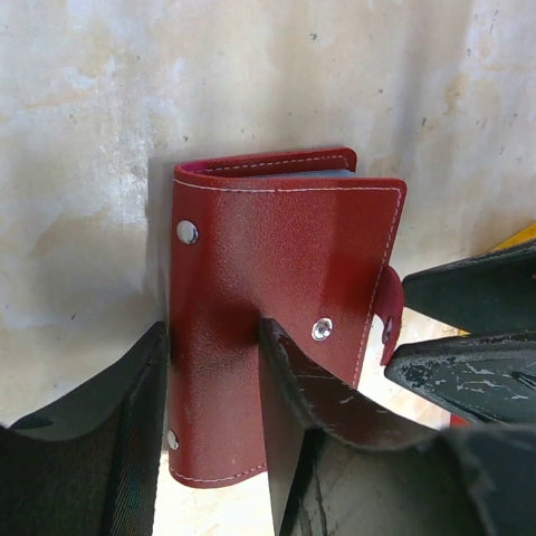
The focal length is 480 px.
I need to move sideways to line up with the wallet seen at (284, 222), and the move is 2 cm right.
